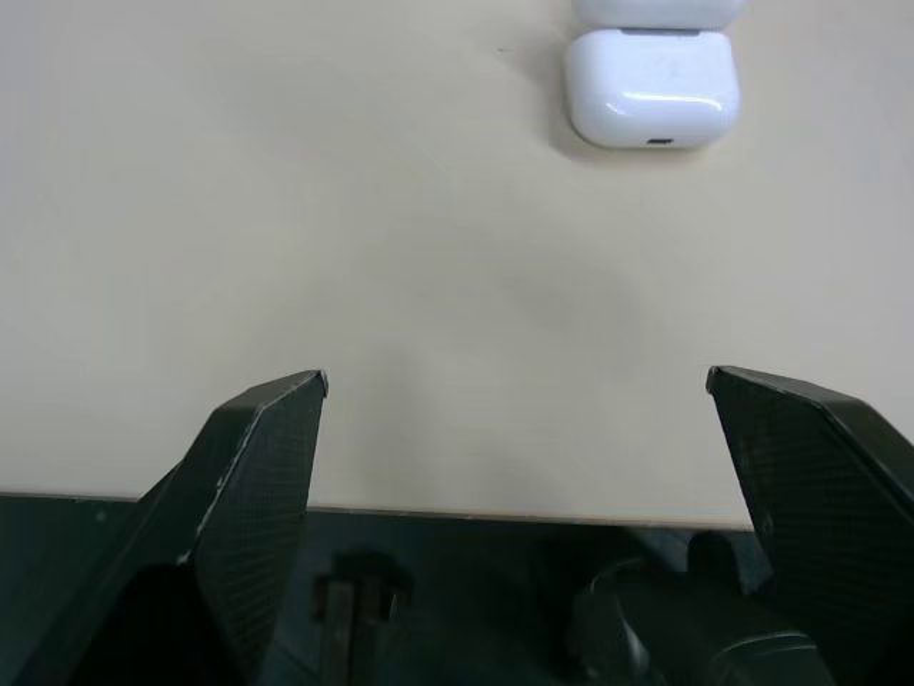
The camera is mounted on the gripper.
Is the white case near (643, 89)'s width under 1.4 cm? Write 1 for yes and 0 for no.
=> 0
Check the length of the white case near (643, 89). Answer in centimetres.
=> 5 cm
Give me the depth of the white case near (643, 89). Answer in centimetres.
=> 16 cm
